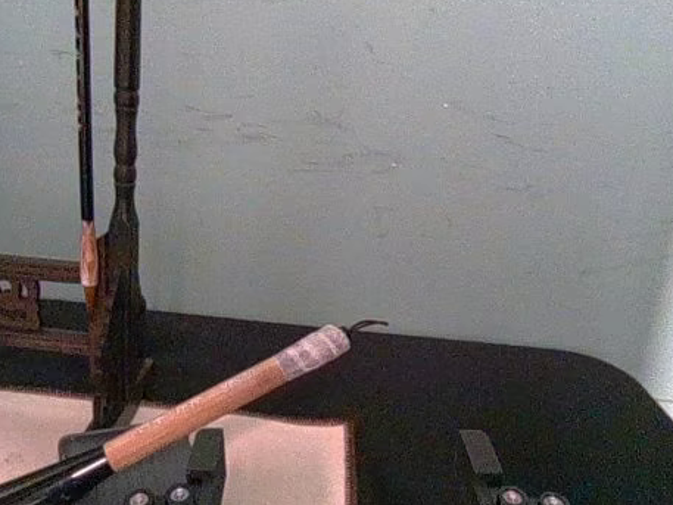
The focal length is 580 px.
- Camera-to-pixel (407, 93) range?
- 18.6 inches
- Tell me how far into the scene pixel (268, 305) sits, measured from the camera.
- 21.0 inches
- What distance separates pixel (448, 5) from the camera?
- 17.7 inches
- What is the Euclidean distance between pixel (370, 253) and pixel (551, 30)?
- 9.0 inches
